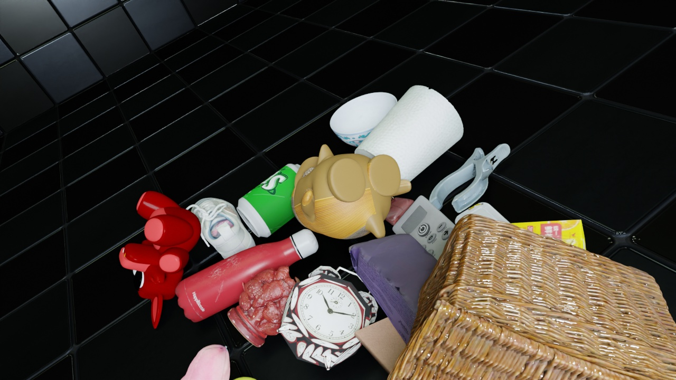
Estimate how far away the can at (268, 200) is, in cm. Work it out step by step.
Opposite edges: (237, 211), (299, 165)
Real size ≈ 14.5 cm
Apparent size = √((299 − 237)² + (211 − 165)²) = 77 px
Focal length ≈ 480 px
Depth = focal length × real size ÷ apparent size = 480 × 14.5 ÷ 77 = 90.4 cm
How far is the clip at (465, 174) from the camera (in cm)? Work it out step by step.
Opposite edges: (438, 209), (508, 145)
Real size ≈ 16.0 cm
Apparent size = √((508 − 438)² + (209 − 145)²) = 95 px
Depth = focal length × real size ÷ apparent size = 480 × 16.0 ÷ 95 = 80.8 cm
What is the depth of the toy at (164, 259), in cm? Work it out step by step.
Opposite edges: (197, 217), (152, 323)
Real size ≈ 20.4 cm
Apparent size = √((197 − 152)² + (323 − 217)²) = 115 px
Depth = focal length × real size ÷ apparent size = 480 × 20.4 ÷ 115 = 85.1 cm
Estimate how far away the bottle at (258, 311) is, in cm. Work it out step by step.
Opposite edges: (287, 266), (245, 338)
Real size ≈ 12.4 cm
Apparent size = √((287 − 245)² + (338 − 266)²) = 83 px
Depth = focal length × real size ÷ apparent size = 480 × 12.4 ÷ 83 = 71.7 cm
